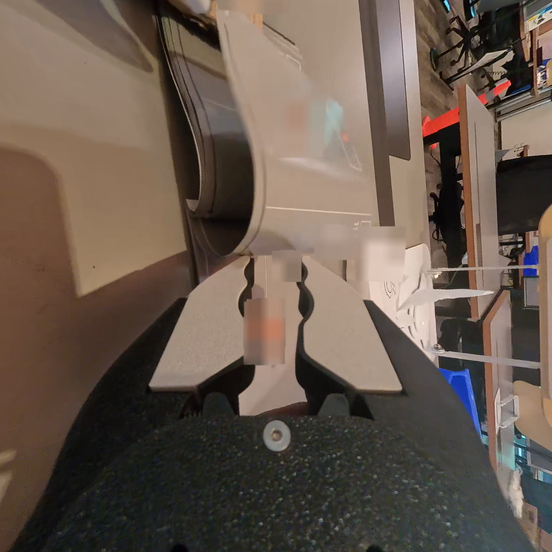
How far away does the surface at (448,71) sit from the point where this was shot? 128.1 inches
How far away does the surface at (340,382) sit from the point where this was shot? 2.5 inches
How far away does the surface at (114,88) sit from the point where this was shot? 5.1 inches
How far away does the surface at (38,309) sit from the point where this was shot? 4.3 inches
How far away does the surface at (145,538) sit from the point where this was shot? 1.5 inches
